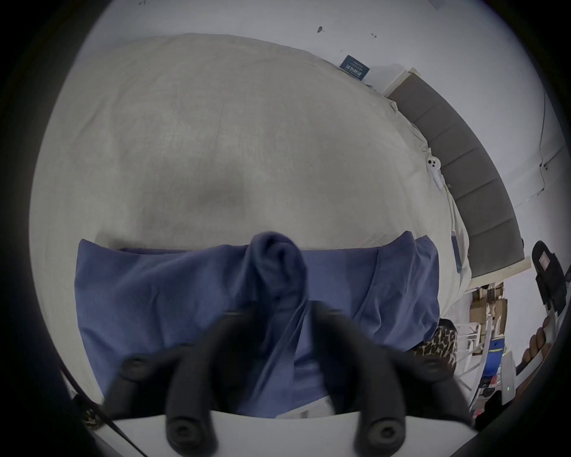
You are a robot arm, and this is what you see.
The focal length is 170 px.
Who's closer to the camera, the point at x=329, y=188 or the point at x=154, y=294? The point at x=154, y=294
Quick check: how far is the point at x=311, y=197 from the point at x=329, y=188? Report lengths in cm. 3.4 cm
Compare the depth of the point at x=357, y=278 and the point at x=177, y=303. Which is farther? The point at x=357, y=278
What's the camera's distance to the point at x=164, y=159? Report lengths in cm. 13.4 cm
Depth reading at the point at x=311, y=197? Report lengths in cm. 19.3 cm
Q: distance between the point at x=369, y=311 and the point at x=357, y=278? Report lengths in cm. 3.8 cm
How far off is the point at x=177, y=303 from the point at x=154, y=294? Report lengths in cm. 2.0 cm
